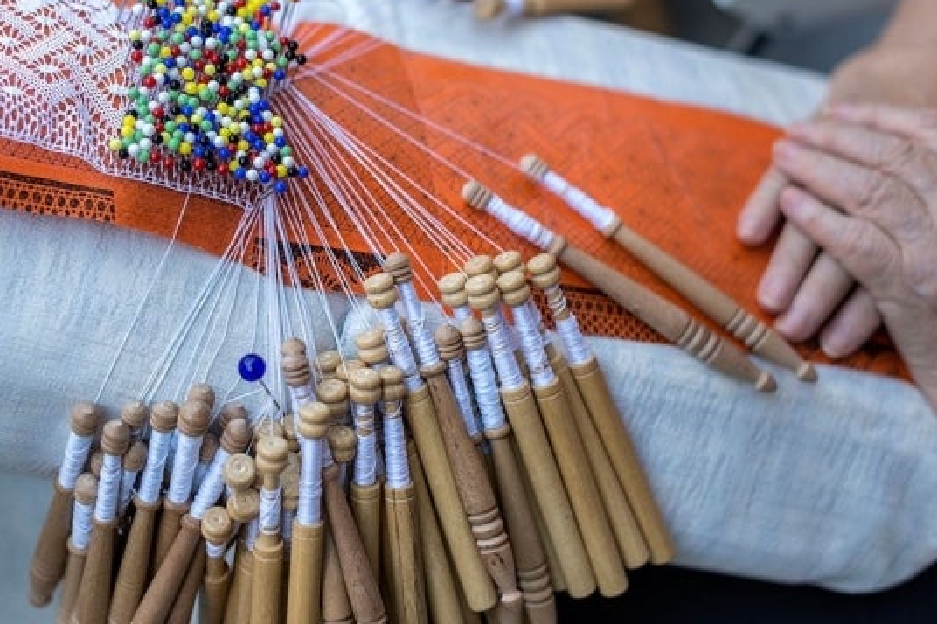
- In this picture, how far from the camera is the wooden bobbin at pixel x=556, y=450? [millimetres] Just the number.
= 615
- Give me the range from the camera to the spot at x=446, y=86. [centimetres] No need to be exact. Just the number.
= 67
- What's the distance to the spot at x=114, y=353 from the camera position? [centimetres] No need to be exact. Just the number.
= 59
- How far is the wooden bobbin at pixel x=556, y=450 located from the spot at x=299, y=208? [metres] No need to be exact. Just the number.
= 0.11
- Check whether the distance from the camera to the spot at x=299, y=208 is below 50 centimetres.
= no
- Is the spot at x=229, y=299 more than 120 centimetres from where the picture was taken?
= no
